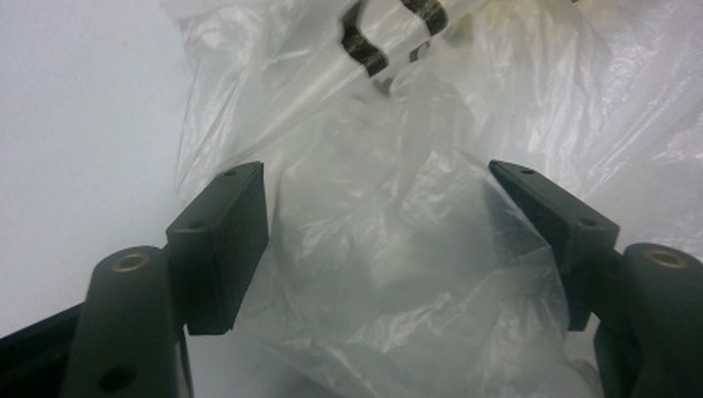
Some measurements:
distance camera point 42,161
130 millimeters
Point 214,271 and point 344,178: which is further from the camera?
point 344,178
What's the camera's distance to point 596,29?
139 millimeters
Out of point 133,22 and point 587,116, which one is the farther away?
point 133,22
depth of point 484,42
142 millimeters
